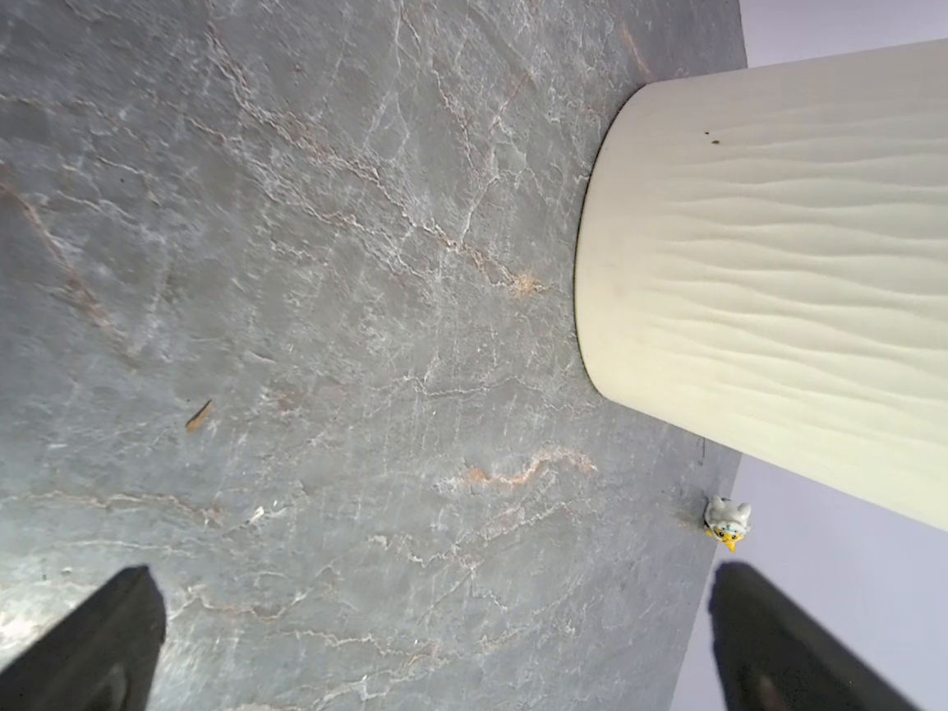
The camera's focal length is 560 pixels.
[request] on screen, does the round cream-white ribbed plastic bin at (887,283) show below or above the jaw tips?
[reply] Above.
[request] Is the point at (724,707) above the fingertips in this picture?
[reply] No.
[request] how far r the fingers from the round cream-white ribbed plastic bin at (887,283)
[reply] 23.7 centimetres.
